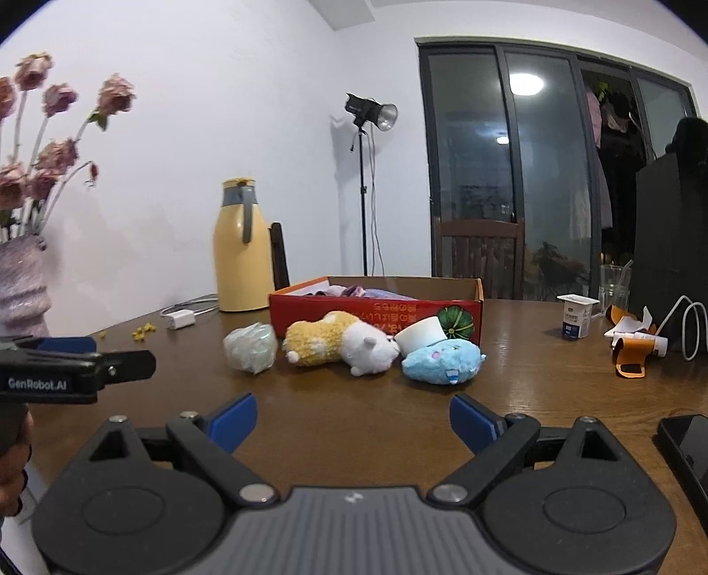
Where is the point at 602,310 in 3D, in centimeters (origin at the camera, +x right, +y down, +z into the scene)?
(54.5, -2.0, 57.7)

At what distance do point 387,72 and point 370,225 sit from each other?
1.132 meters

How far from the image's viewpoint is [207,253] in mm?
1013

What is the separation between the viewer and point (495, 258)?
131.1cm

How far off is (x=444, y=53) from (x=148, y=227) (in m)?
2.238

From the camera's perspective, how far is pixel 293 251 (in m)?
1.591

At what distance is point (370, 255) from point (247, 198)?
1520mm

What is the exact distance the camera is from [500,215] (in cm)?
195.8

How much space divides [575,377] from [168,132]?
3.689ft

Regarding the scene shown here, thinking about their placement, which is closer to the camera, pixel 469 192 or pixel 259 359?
pixel 259 359

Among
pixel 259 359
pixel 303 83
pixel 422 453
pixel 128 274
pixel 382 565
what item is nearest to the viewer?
pixel 382 565

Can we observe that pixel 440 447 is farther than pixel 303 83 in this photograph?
No

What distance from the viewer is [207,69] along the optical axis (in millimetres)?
823

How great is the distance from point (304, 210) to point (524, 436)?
1.732 m

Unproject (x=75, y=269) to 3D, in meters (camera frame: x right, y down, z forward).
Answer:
(-0.648, -0.116, 0.545)

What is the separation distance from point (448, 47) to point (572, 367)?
2.407 meters

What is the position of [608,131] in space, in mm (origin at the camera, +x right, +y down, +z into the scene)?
(2283, -1699, 1926)

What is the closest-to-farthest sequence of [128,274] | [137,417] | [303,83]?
[137,417] → [128,274] → [303,83]

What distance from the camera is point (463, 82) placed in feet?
5.724

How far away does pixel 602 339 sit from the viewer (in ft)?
1.417

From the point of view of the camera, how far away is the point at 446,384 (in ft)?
1.074

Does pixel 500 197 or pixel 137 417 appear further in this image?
pixel 500 197

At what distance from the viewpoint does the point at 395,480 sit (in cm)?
20.4
